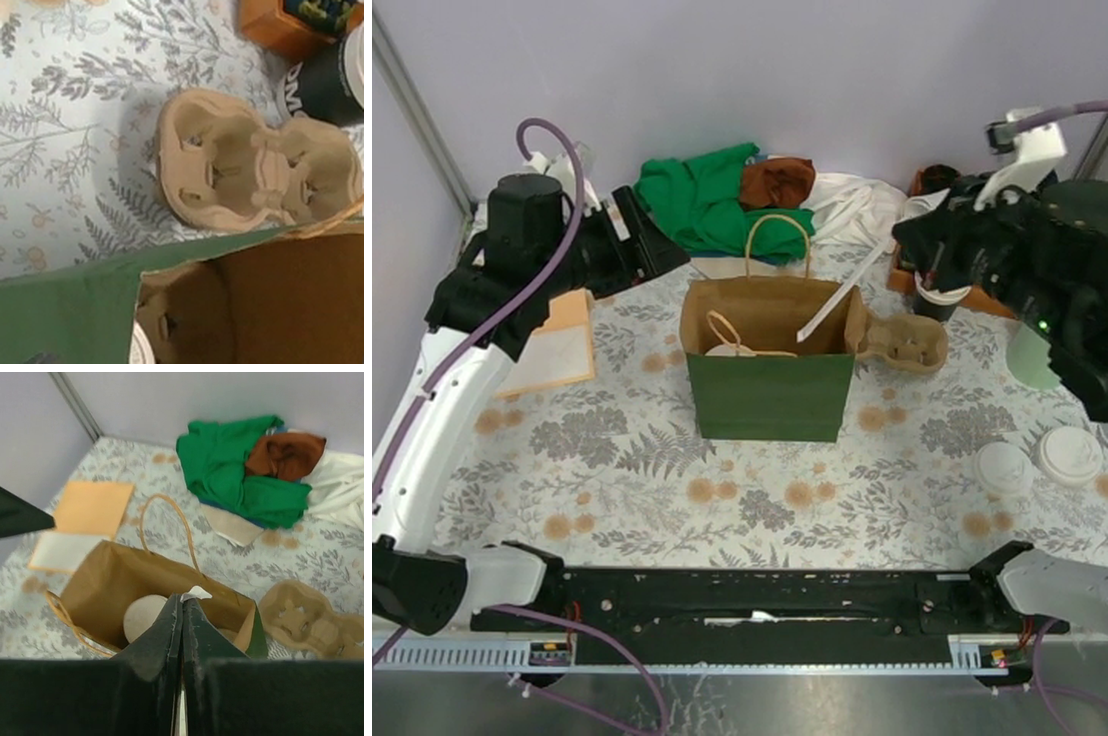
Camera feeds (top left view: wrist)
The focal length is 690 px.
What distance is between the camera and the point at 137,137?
547mm

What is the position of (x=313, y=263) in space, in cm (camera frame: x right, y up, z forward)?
(8.3, -5.1, 42.1)

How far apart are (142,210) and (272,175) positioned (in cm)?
10.9

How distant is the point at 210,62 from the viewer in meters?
0.61

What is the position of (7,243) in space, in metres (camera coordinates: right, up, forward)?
(-0.118, -0.043, 0.469)

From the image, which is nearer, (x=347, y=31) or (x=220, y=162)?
(x=220, y=162)

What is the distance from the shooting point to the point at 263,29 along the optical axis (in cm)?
61.6

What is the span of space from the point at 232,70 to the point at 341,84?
0.327ft

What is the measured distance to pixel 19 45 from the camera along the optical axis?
0.51m

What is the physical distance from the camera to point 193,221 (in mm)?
503

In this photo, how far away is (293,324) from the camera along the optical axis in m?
0.44

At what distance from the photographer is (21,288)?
0.908 feet

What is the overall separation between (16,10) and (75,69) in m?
0.06

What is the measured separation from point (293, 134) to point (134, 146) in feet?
0.45

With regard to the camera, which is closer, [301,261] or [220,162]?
[301,261]

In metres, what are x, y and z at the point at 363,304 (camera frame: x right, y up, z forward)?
(0.105, -0.071, 0.386)

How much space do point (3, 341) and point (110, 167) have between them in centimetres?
24.7

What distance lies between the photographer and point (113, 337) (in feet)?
0.70

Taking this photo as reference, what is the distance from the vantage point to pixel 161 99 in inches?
22.36

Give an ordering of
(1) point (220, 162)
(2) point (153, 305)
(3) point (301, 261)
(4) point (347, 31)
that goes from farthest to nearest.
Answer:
(4) point (347, 31), (1) point (220, 162), (2) point (153, 305), (3) point (301, 261)

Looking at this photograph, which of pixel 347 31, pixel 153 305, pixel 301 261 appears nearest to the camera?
pixel 301 261

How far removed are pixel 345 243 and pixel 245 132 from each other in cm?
18.6
